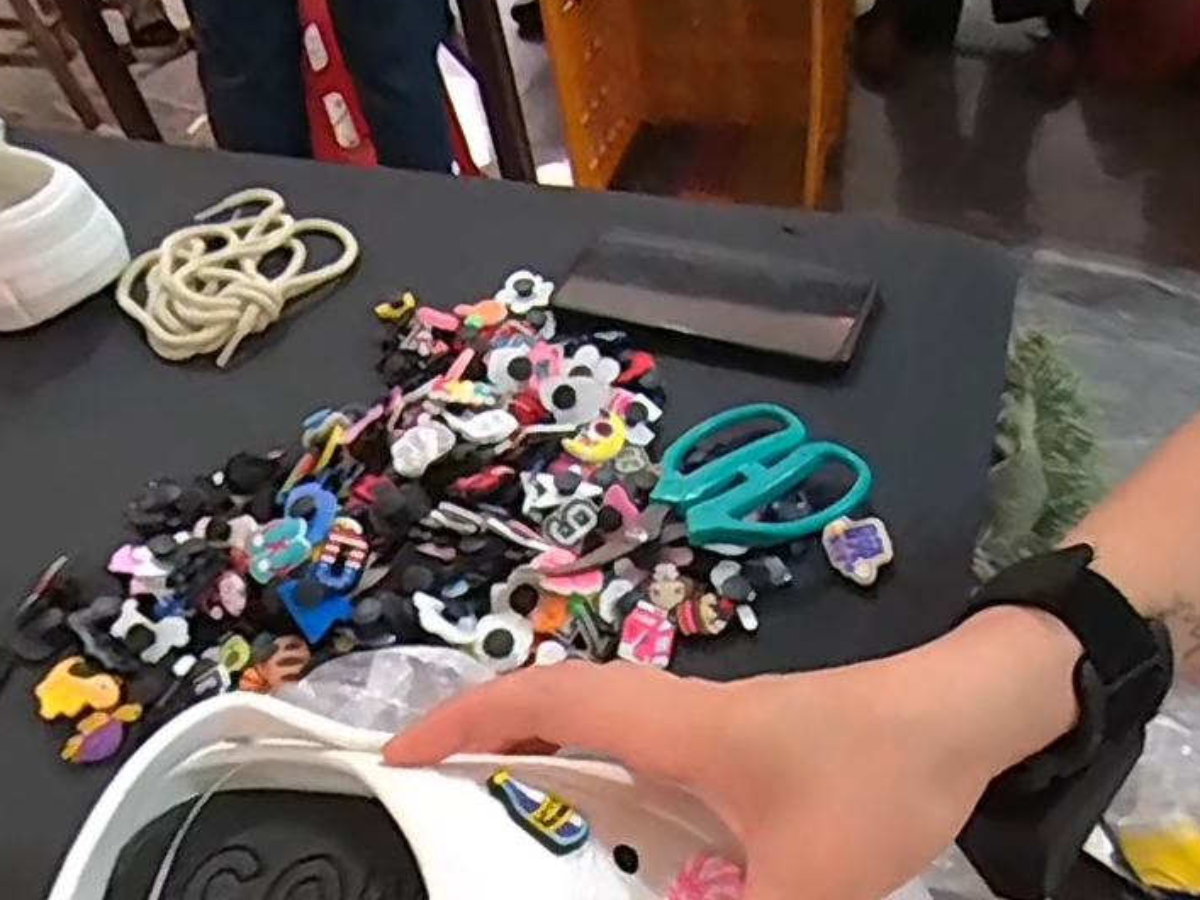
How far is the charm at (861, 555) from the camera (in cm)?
40.6
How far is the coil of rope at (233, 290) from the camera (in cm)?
57.0
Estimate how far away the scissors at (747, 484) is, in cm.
41.6
